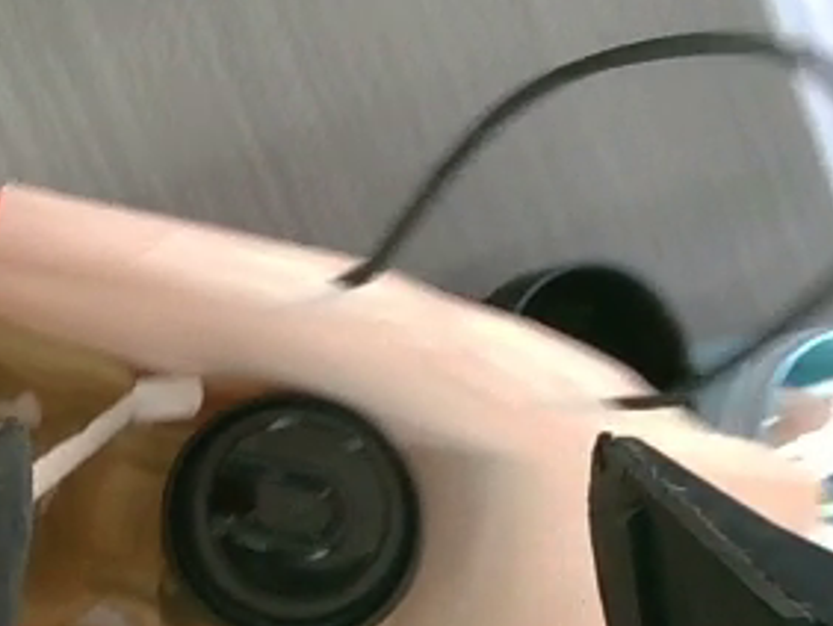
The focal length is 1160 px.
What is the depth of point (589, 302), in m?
0.47
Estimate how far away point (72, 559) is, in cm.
43.5
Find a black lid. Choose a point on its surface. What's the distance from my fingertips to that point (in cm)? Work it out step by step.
Where the fingertips would meet: pixel (307, 454), depth ≈ 14.9 cm
Black lid: pixel (288, 494), depth ≈ 38.1 cm
Forward = object depth − fingertip depth = 38.1 − 14.9 = 23.2 cm
Right of the fingertips ≈ -1.1 cm
Down from the fingertips ≈ 4.1 cm
Straight-line distance = √(forward² + right² + down²) = √(23.2² + (-1.1)² + 4.1²) = 23.6 cm
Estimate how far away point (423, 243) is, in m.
0.55
